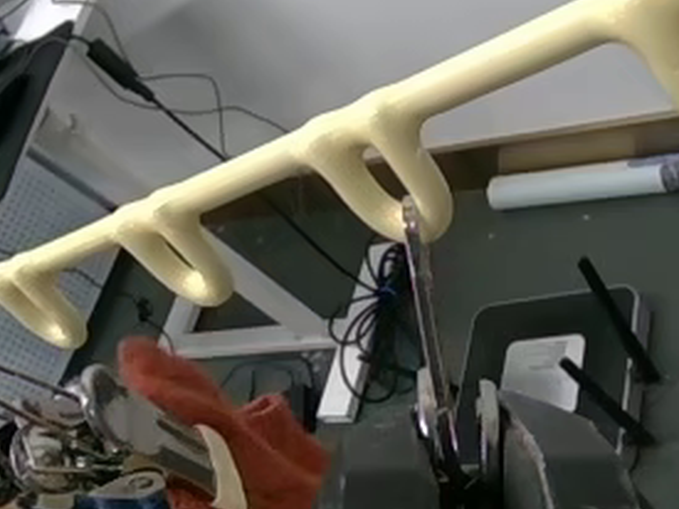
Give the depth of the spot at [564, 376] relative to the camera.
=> 109.4 centimeters
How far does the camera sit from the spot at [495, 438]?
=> 9.4 centimeters
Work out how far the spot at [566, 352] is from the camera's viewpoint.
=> 111.4 centimeters
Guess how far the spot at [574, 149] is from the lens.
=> 132.9 centimeters
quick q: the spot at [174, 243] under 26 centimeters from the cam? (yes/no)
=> Yes
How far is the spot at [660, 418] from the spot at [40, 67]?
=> 79.9 centimeters
